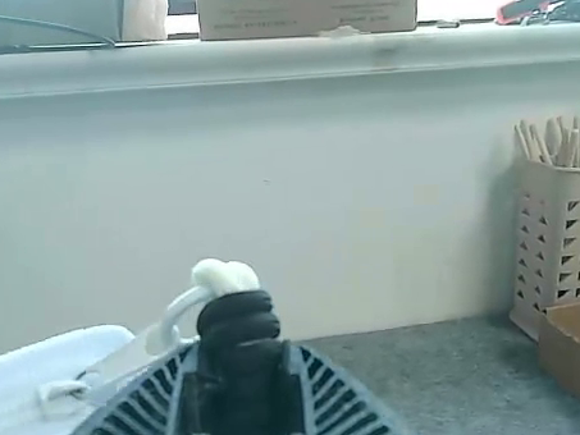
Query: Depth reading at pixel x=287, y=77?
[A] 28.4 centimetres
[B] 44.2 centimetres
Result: [B] 44.2 centimetres
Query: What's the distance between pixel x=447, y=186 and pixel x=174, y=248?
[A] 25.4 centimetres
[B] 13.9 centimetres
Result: [A] 25.4 centimetres
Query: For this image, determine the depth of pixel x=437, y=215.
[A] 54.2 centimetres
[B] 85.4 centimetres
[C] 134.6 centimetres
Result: [A] 54.2 centimetres
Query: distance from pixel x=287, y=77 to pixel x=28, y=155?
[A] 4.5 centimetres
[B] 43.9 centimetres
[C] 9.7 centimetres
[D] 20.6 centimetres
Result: [D] 20.6 centimetres
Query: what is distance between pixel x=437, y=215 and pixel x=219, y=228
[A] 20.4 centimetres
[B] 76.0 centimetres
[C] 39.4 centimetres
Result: [A] 20.4 centimetres
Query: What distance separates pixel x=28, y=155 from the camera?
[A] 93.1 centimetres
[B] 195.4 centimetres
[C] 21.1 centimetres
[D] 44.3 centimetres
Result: [D] 44.3 centimetres
